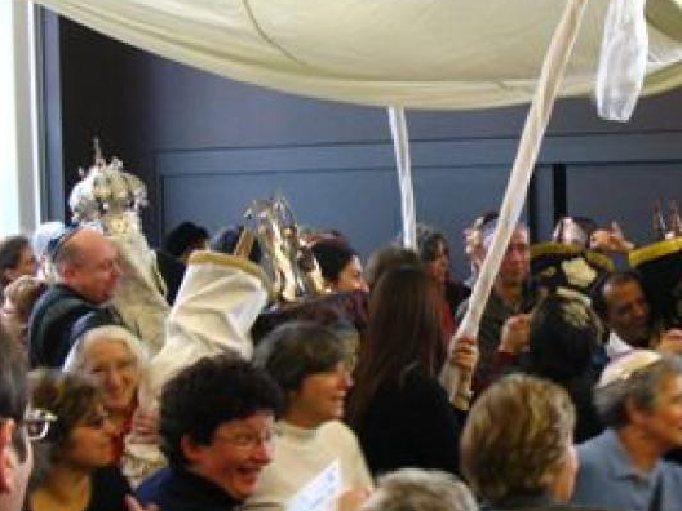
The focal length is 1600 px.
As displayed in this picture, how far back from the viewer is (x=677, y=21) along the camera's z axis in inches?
197

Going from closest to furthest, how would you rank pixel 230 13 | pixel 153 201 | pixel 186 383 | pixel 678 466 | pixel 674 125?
pixel 186 383 < pixel 678 466 < pixel 230 13 < pixel 674 125 < pixel 153 201

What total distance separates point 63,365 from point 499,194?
6.49 m

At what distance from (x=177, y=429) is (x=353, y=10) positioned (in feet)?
7.79

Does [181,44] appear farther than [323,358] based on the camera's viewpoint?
Yes

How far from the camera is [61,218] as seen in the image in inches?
440

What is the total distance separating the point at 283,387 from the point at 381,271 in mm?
970

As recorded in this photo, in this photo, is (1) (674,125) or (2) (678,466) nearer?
(2) (678,466)

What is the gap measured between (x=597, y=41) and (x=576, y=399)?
1.72 meters

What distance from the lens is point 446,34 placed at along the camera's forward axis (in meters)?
5.02

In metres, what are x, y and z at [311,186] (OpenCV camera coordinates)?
(-0.20, -0.48, 11.19)

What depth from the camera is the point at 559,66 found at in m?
4.23

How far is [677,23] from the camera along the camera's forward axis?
16.5ft

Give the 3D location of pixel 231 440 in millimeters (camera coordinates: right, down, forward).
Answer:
(-178, 304, 2646)

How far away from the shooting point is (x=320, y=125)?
36.5 feet

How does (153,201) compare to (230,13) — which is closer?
(230,13)

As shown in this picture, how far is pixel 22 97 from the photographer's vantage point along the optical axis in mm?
11144

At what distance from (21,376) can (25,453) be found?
68 mm

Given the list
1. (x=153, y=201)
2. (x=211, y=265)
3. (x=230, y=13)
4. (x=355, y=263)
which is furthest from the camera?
(x=153, y=201)

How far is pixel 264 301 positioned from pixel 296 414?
961 millimetres

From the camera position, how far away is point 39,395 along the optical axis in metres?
2.68

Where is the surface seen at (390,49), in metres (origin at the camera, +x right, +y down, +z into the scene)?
(0.16, -0.67, 5.22)

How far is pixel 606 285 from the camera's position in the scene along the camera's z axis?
4594mm
